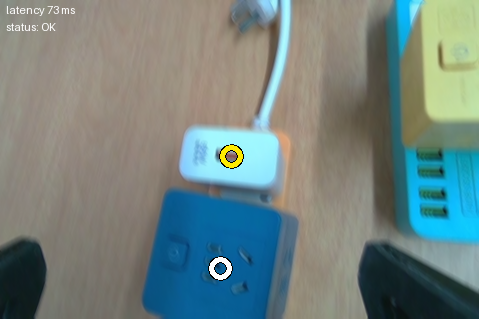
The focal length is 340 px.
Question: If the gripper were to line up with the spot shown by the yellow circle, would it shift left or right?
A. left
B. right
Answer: B

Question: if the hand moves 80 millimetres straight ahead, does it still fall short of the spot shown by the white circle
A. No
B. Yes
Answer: A

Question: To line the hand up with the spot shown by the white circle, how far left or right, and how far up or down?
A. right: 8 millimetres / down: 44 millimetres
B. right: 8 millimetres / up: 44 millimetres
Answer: A

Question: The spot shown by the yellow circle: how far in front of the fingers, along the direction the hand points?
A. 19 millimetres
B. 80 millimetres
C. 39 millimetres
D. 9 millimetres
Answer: B

